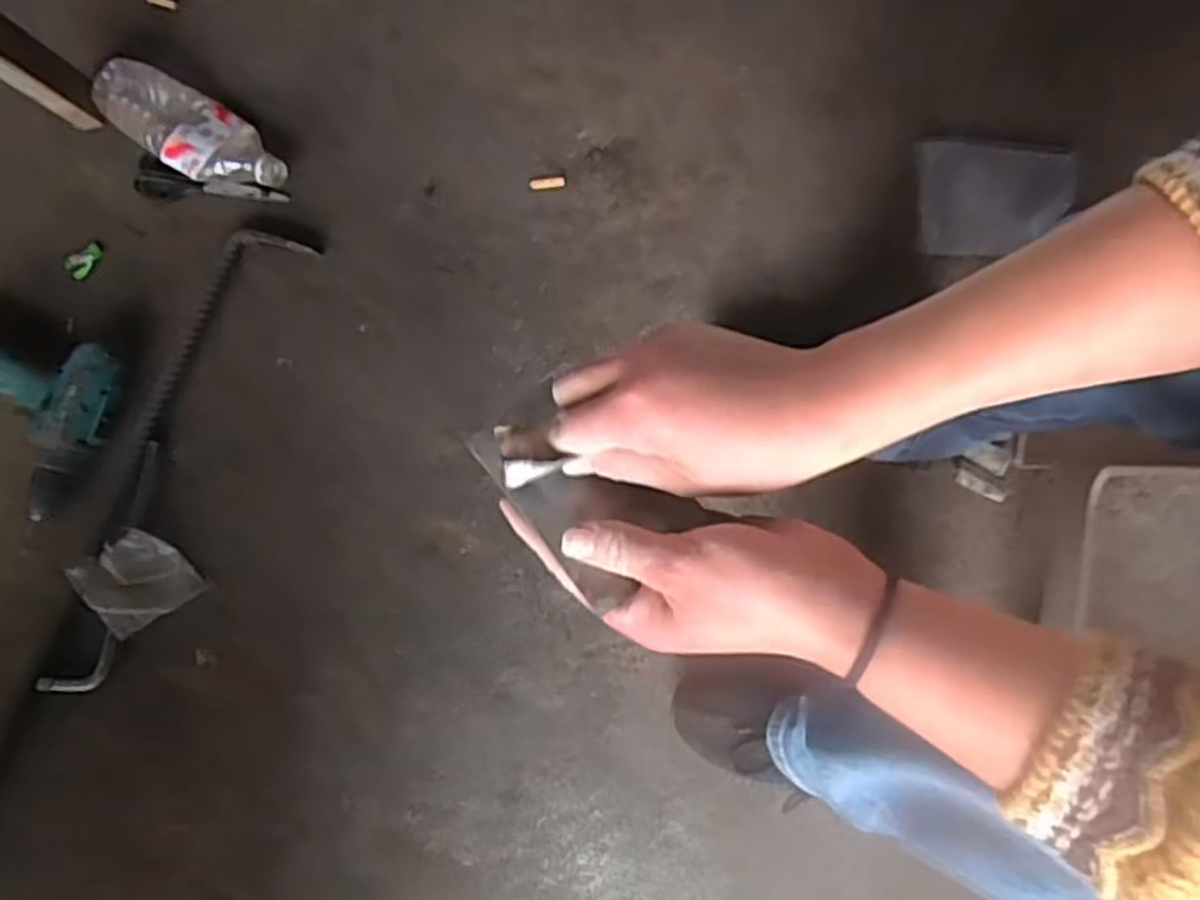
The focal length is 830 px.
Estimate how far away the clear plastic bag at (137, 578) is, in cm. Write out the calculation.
Endpoints: (90, 610), (180, 552)
Physical span ≈ 10.2 cm
Span in pixels = √((180 - 90)² + (610 - 552)²) = 107 px
Distance = focal length × physical span / span in pixels = 830 × 10.2 / 107 = 79.1 cm
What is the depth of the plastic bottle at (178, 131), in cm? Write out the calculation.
Endpoints: (92, 78), (285, 185)
Physical span ≈ 22.7 cm
Span in pixels = √((285 - 92)² + (185 - 78)²) = 221 px
Distance = focal length × physical span / span in pixels = 830 × 22.7 / 221 = 85.3 cm
